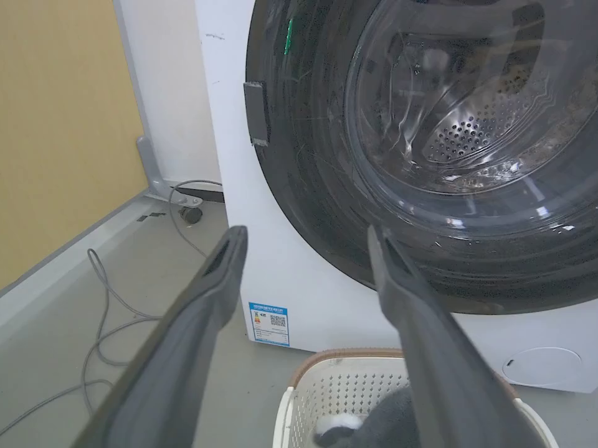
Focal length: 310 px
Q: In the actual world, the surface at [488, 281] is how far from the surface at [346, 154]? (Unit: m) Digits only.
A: 0.231
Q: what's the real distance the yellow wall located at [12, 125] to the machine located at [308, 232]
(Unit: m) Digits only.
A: 0.672
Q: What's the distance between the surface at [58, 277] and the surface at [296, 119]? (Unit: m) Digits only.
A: 0.829
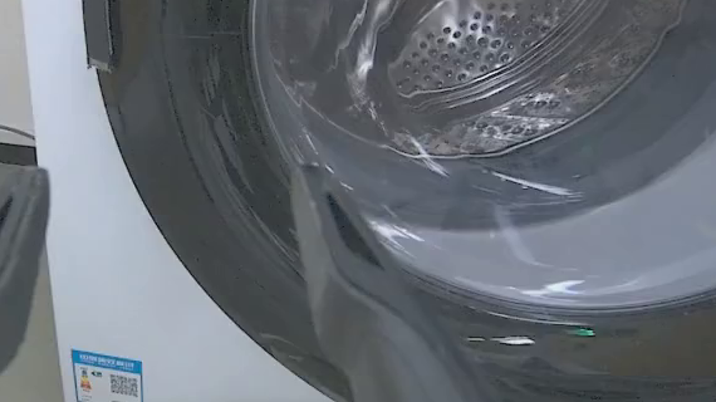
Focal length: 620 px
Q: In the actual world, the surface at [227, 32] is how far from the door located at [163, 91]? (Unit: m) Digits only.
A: 0.056
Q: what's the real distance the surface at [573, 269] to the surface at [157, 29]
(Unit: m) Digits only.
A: 0.338
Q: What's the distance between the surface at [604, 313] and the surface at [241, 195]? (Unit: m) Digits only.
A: 0.264
